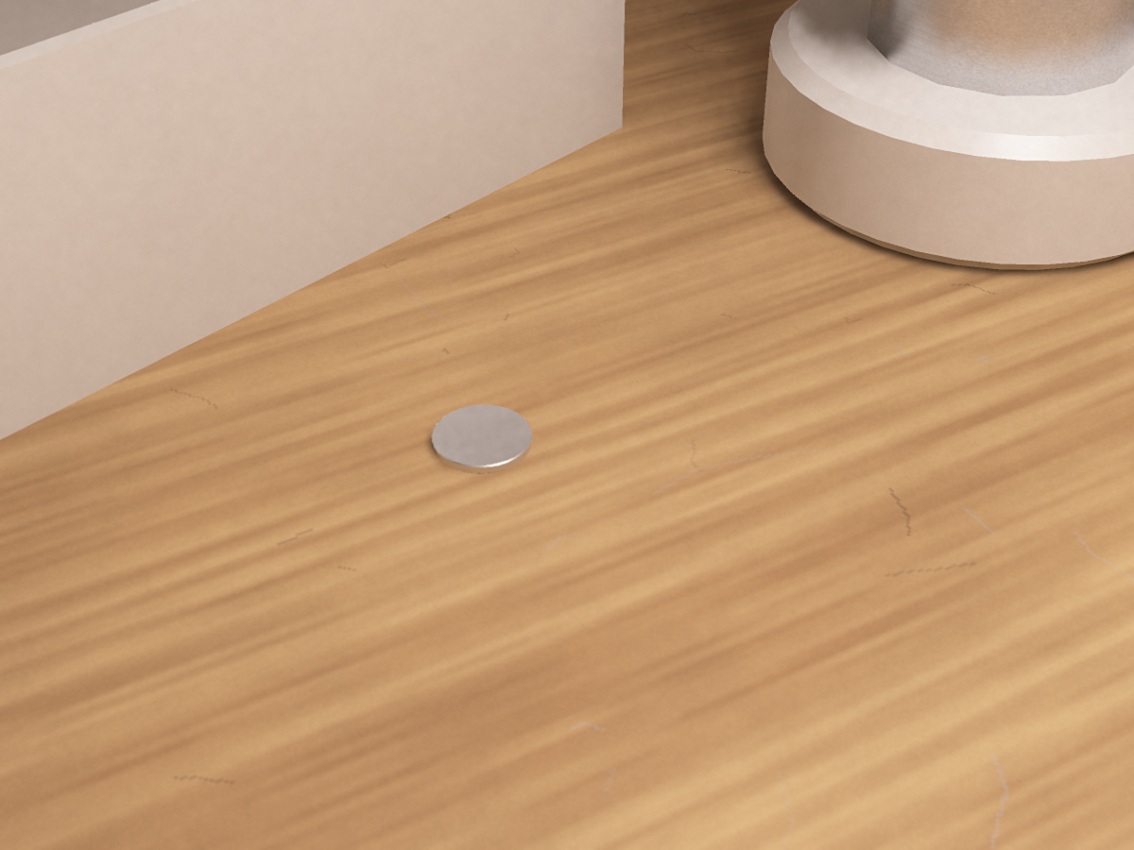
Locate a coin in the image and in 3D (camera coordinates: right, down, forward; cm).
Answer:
(482,438), at (-1.7, 0.3, 31.6)

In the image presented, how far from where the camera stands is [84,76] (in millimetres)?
298

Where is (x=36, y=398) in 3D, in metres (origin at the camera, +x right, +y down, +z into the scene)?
(-0.109, -0.006, 0.322)

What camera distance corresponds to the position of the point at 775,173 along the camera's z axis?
0.398 metres

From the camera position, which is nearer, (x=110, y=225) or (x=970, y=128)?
(x=110, y=225)

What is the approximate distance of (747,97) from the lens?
442mm

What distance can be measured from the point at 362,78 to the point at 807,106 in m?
0.106

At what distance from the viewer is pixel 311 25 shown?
1.092 ft

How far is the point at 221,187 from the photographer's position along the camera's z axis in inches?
13.14

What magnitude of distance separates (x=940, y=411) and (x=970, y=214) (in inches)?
2.25

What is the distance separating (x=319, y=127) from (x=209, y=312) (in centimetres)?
4.8

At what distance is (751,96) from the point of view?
44.2cm

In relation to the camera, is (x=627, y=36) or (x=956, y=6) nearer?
(x=956, y=6)

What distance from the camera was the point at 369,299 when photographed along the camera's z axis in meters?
0.360

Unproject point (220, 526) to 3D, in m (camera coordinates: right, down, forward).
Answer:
(-0.066, 0.019, 0.299)

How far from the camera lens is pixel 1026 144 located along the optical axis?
34.8cm

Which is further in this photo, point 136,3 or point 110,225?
point 136,3

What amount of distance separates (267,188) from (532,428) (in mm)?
81
